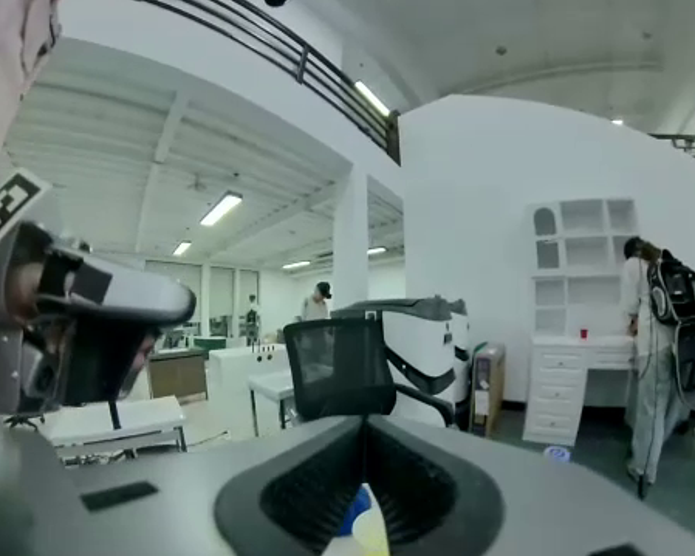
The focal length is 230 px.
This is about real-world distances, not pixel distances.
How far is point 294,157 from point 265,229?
180.3cm

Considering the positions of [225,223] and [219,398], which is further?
[225,223]

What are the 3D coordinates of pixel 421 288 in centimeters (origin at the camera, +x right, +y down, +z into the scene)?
(80.3, 11.1, 243.5)

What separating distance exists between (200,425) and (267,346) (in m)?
2.028

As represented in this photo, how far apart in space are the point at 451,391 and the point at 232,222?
4.105 metres

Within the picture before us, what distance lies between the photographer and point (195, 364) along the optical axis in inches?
107.69

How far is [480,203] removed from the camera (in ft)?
6.805

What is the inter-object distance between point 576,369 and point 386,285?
4317 millimetres

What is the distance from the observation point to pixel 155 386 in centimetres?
229.1

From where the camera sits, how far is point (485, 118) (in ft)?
6.844

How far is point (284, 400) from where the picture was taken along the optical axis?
136.3cm

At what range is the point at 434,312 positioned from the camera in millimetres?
1152

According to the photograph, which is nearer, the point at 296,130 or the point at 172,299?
the point at 172,299

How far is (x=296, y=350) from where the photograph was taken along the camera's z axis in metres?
0.907

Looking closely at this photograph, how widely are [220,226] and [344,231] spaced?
3077 mm

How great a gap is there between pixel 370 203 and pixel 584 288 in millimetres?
2815

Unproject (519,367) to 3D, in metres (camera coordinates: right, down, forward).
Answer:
(1.540, 0.788, 1.676)

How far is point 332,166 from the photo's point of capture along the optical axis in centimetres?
212.6

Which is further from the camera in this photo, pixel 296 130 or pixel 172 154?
pixel 172 154

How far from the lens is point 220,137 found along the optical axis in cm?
188.9

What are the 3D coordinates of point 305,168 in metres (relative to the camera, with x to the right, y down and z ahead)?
(-0.485, -1.257, 2.557)

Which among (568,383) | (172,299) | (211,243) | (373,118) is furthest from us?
(211,243)

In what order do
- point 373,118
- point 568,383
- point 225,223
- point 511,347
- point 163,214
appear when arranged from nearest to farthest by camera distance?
point 568,383, point 511,347, point 373,118, point 163,214, point 225,223
